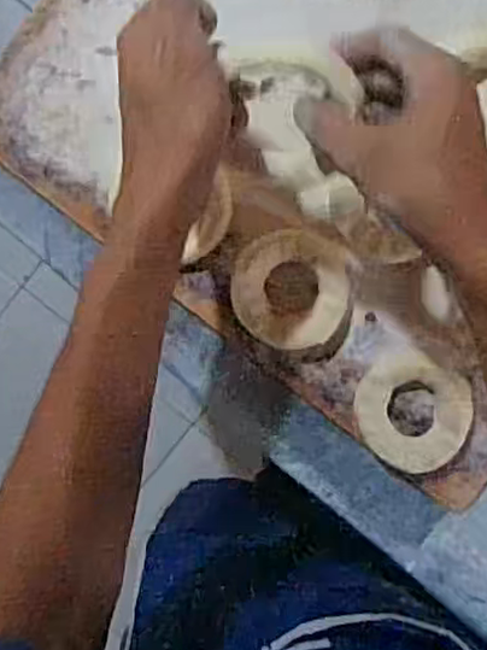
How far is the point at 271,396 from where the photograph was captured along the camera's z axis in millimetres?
546

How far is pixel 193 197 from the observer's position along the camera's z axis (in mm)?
401

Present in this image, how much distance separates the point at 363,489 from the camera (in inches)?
21.41

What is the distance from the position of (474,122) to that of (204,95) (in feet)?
0.43

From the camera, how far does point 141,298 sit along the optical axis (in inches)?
15.52

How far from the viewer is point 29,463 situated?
0.39 meters

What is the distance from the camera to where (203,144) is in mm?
392

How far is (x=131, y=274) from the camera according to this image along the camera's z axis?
388 mm

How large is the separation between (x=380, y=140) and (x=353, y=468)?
0.803 ft

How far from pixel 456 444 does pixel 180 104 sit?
0.28 meters

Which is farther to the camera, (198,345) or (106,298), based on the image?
(198,345)

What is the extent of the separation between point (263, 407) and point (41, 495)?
20.1cm

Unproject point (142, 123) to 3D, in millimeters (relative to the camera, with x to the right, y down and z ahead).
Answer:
(-49, -98, 394)

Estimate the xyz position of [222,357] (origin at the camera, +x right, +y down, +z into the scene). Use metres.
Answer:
(-0.014, 0.022, 0.545)

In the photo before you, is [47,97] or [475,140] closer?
[475,140]

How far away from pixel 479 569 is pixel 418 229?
0.28 m

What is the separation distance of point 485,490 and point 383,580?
0.12 m

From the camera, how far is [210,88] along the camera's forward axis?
391 mm

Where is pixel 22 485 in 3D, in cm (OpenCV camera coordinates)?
(-10.8, 7.8, 38.6)

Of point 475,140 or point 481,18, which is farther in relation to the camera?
point 481,18

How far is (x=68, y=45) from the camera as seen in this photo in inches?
20.61
